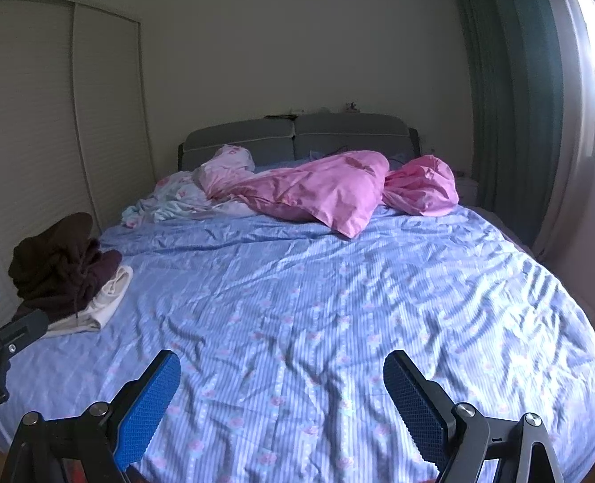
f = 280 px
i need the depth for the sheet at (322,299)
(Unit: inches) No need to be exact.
Roughly 22 inches.

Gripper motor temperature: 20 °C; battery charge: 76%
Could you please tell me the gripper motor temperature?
The gripper motor temperature is 20 °C.

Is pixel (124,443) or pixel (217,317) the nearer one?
Pixel (124,443).

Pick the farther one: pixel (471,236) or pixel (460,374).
Pixel (471,236).

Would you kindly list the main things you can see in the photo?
Bed, bedding, headboard, curtains, sliding doors, folded fabrics, gripper fingers

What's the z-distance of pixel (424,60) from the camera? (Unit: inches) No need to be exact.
Roughly 70 inches.

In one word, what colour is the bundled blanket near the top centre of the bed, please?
Pink

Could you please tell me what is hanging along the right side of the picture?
Curtains

